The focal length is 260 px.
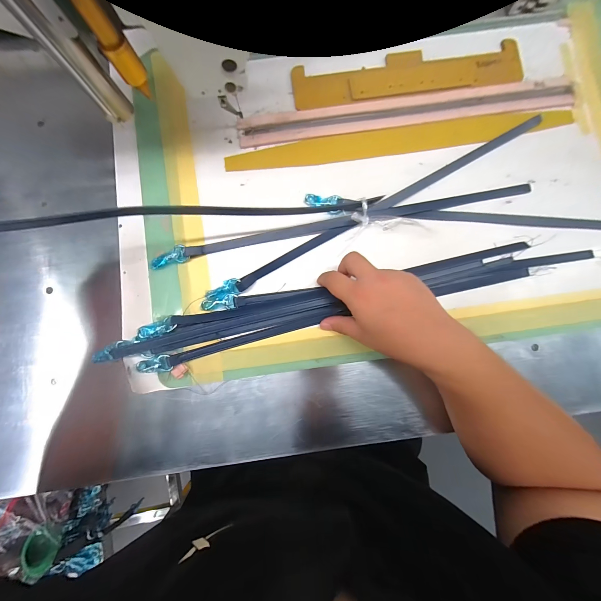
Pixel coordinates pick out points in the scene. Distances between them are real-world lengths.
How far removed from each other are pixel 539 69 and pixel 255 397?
60.4 cm

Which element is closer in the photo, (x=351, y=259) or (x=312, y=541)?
(x=312, y=541)

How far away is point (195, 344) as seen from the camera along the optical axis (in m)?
0.335

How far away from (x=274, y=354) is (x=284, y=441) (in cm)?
11.0

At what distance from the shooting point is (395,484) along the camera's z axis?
271mm

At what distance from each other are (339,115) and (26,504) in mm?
867

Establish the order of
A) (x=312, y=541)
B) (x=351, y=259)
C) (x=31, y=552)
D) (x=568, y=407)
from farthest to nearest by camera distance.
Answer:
(x=31, y=552)
(x=568, y=407)
(x=351, y=259)
(x=312, y=541)

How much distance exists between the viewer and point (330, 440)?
0.332m

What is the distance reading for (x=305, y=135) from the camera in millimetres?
359

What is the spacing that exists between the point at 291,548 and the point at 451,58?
1.981ft

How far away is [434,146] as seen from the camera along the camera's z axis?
0.354m

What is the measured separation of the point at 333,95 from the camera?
35.9 centimetres

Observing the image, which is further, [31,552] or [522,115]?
[31,552]

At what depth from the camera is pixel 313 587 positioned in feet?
0.581

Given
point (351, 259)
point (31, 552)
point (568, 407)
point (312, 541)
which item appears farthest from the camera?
point (31, 552)

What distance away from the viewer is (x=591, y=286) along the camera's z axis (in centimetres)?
33.1

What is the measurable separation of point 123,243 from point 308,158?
11.01 inches

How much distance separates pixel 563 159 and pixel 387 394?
40.9 cm

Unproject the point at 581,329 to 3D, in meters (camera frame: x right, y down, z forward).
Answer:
(0.373, 0.038, 0.339)

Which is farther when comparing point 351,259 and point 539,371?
point 539,371

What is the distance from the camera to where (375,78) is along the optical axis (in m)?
0.359

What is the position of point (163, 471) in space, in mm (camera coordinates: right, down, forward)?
(-171, 214, 320)

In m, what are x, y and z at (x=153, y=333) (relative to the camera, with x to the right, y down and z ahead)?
(-0.183, 0.040, 0.318)
